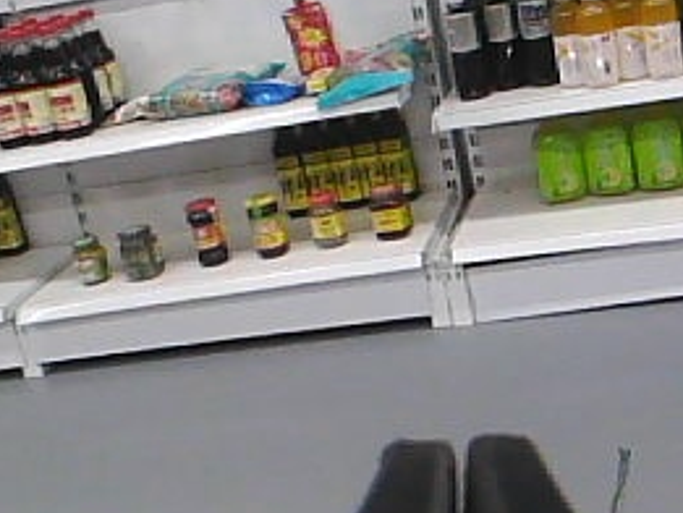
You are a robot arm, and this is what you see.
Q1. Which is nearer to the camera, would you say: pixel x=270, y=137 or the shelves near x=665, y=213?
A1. shelves near x=665, y=213

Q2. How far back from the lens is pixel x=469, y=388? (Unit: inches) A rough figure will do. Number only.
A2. 88

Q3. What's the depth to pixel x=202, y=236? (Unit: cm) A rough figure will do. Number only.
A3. 266

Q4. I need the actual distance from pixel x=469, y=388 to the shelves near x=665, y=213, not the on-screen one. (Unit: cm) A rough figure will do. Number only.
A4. 51

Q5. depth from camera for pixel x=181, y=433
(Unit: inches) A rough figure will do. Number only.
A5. 92

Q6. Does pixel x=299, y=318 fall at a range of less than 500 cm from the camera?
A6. Yes

